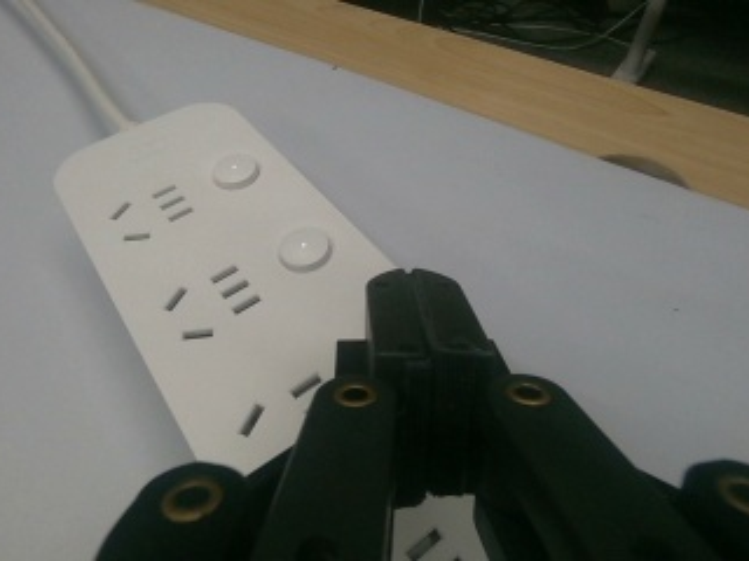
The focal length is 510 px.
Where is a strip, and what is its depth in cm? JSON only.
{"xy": [207, 281], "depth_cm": 13.7}
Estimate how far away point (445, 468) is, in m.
0.077
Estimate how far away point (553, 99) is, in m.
0.268
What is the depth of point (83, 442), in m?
0.143
